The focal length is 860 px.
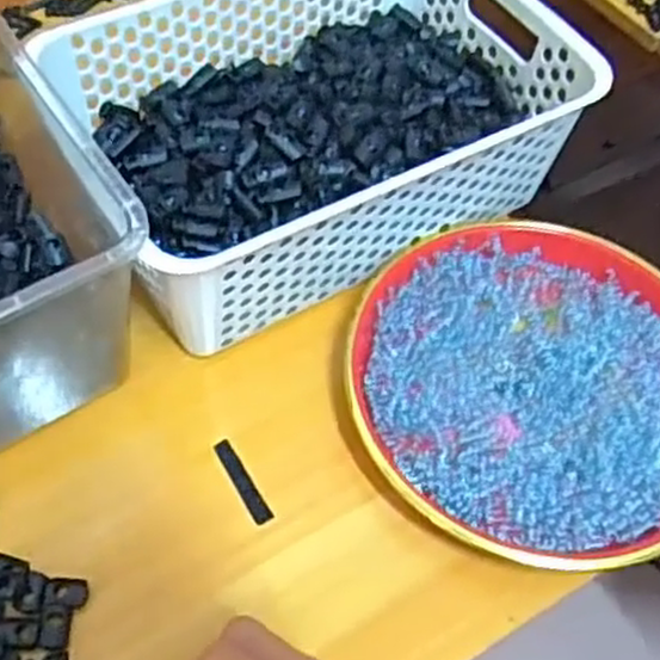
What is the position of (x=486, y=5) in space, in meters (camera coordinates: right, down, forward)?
(0.106, -0.220, 0.580)

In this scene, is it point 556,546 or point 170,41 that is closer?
point 556,546

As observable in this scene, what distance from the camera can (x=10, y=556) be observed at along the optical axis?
445mm

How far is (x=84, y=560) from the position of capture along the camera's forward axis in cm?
44.9

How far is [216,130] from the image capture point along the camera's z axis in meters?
0.544

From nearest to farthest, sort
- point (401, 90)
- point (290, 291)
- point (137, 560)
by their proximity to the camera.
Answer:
point (137, 560), point (290, 291), point (401, 90)

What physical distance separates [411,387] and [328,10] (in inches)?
11.27

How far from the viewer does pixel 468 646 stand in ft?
1.467

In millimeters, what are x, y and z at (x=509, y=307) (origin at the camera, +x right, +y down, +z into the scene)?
(111, -14, 541)

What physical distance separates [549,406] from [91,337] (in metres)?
0.269

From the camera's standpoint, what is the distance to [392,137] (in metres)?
0.540

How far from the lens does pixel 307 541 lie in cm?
47.1

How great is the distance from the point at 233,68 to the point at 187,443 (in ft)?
0.875

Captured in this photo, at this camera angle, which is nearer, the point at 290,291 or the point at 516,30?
the point at 290,291

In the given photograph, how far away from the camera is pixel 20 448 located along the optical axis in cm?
48.5

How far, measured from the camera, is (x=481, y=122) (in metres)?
0.557

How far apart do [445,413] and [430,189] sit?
0.425 ft

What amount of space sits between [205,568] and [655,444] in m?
0.257

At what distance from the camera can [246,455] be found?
49.0 centimetres

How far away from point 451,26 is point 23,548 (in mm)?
446

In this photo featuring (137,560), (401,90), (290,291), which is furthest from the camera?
(401,90)

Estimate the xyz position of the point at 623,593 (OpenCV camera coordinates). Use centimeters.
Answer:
(32.3, 29.0, 97.6)

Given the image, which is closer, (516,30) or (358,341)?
(358,341)
